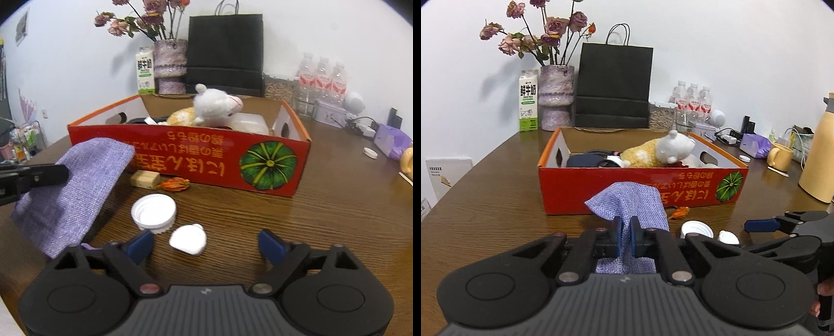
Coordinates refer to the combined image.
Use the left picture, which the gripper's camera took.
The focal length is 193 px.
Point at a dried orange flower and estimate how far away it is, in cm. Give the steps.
Position in the image: (175, 184)
Edge pixels: (159, 184), (190, 184)
Size in pixels = 190 - 159 = 31 px
Physical size ≈ 3.6 cm
Depth = focal length · physical size / size in pixels = 193 · 3.6 / 31 = 22.4 cm
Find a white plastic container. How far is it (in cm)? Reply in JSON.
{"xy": [247, 124], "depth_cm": 29.0}
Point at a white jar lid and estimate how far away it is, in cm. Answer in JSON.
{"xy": [153, 212], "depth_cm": 17.0}
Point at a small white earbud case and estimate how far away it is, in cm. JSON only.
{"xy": [188, 241], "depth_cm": 14.8}
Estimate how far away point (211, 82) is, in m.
0.58
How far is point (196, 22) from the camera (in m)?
0.47
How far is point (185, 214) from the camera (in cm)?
19.1
